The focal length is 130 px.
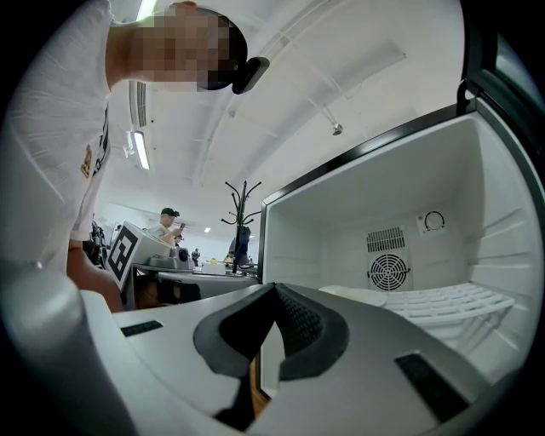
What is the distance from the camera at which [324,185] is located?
0.197 m

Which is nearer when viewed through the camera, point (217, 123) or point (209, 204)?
point (217, 123)

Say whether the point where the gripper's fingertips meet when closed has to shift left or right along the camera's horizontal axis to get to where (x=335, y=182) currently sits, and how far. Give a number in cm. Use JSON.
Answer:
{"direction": "right", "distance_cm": 10.3}

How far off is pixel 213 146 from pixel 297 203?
3138 millimetres

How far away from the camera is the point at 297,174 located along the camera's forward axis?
145.13 inches

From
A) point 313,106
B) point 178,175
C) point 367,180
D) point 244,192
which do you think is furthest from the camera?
point 178,175

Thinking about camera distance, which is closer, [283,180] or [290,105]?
[290,105]

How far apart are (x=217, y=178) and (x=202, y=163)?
753mm

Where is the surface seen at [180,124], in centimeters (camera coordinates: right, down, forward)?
(-187.0, -186.1, 190.3)

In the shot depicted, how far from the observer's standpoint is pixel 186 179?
353.4cm

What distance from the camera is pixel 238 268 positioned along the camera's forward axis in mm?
905

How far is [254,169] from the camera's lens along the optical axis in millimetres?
3482

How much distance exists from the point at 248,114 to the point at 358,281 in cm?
281.7

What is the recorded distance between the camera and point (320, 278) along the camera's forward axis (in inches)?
12.42

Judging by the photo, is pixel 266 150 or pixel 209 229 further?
pixel 209 229

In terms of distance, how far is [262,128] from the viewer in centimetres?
232.9

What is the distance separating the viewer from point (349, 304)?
0.061 metres

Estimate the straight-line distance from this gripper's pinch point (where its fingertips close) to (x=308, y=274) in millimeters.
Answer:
227

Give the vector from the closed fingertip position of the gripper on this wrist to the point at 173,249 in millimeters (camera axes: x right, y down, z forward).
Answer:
(-123, -11, 31)

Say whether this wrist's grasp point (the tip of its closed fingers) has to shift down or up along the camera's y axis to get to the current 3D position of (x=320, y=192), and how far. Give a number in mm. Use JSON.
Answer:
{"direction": "up", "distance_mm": 97}

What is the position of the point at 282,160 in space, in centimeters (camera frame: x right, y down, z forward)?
(21.0, -150.5, 322.2)

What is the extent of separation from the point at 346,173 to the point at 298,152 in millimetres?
3229

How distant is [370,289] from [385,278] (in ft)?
0.148

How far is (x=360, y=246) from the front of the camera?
0.293 metres

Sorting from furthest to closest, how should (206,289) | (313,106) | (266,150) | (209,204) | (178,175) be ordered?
(209,204), (178,175), (266,150), (313,106), (206,289)

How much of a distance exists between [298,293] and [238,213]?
97.1 centimetres

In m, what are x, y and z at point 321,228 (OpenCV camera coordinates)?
(0.136, 0.032, 0.357)
